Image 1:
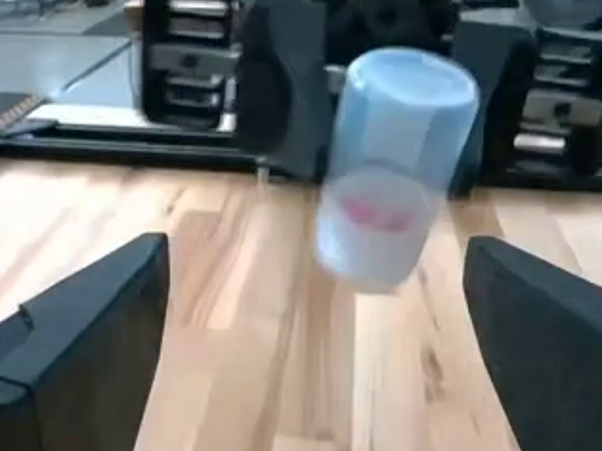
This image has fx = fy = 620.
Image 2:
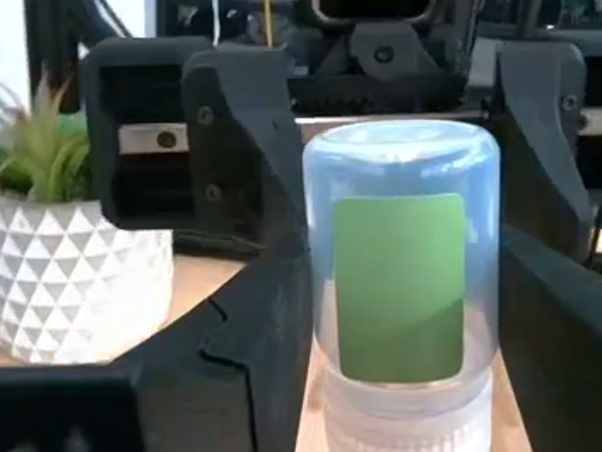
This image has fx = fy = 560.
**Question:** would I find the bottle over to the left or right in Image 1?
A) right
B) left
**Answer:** A

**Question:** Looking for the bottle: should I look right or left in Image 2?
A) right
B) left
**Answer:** A

